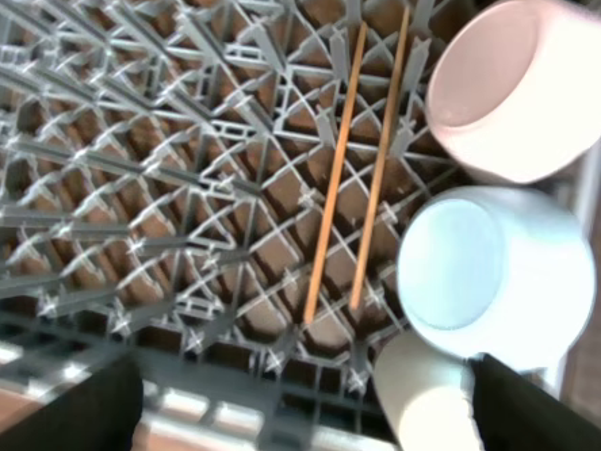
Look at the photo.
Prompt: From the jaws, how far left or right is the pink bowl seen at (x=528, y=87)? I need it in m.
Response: right by 0.122 meters

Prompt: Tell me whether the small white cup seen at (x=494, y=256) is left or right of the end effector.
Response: right

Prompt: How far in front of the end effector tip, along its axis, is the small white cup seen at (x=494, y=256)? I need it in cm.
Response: 13.7 centimeters

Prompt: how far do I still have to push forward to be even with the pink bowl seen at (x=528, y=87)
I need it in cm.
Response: 17.1 centimeters

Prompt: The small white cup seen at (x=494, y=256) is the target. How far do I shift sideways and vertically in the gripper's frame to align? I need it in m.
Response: right by 0.106 meters, down by 0.051 meters

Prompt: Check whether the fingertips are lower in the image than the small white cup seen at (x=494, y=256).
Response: yes

